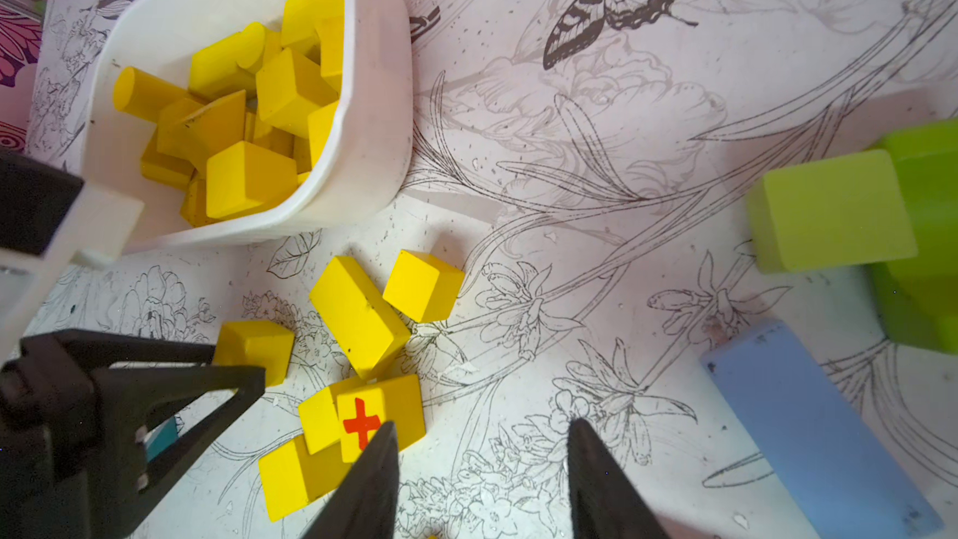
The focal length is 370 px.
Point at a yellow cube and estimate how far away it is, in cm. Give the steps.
Location: (298, 476)
Edge pixels: (283, 445), (315, 500)
Span in pixels = √((315 - 283)² + (500 - 445)²) = 64 px
Actual span ≈ 3.0 cm
Distance = focal length × actual span / span in pixels = 370 × 3.0 / 64 = 17.3 cm
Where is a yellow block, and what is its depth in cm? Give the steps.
Location: (368, 329)
Edge pixels: (325, 270), (390, 362)
Span in pixels = √((390 - 325)² + (362 - 270)²) = 113 px
Actual span ≈ 6.3 cm
Distance = focal length × actual span / span in pixels = 370 × 6.3 / 113 = 20.6 cm
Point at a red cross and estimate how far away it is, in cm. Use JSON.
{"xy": [360, 425], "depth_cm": 17.1}
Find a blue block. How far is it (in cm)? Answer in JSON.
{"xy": [862, 503], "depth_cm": 10.8}
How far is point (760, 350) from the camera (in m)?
0.123
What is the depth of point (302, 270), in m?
0.242
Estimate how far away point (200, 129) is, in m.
0.210
